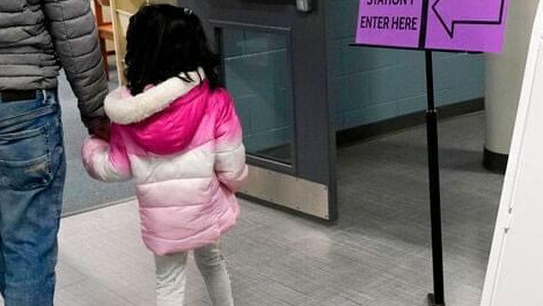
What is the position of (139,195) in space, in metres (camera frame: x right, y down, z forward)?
(-0.35, 0.11, 2.09)

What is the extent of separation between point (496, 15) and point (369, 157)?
219 centimetres

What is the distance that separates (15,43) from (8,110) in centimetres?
16

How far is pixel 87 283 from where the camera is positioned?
2873 mm

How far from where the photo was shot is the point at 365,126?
14.5 feet

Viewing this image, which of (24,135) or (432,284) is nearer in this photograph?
(24,135)

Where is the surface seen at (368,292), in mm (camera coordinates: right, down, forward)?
(331, 473, 2708)

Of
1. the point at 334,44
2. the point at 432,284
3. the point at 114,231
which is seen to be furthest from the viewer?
the point at 334,44

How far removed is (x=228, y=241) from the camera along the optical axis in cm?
316

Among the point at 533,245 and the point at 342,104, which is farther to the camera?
the point at 342,104

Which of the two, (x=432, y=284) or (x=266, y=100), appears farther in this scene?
(x=266, y=100)

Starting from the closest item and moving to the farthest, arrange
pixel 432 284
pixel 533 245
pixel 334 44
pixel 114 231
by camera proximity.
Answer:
1. pixel 533 245
2. pixel 432 284
3. pixel 114 231
4. pixel 334 44

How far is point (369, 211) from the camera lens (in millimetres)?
3418

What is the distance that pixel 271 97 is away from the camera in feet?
11.3

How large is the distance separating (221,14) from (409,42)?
4.59 feet

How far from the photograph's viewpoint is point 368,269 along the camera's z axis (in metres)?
2.87

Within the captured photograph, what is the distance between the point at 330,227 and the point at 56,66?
1619 mm

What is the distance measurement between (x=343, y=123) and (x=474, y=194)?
3.17ft

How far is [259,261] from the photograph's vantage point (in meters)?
2.98

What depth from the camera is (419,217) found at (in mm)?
3336

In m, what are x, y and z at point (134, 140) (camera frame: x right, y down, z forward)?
(-0.35, -0.03, 2.02)

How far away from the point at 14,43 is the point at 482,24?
117 centimetres

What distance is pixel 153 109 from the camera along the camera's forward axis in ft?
6.30
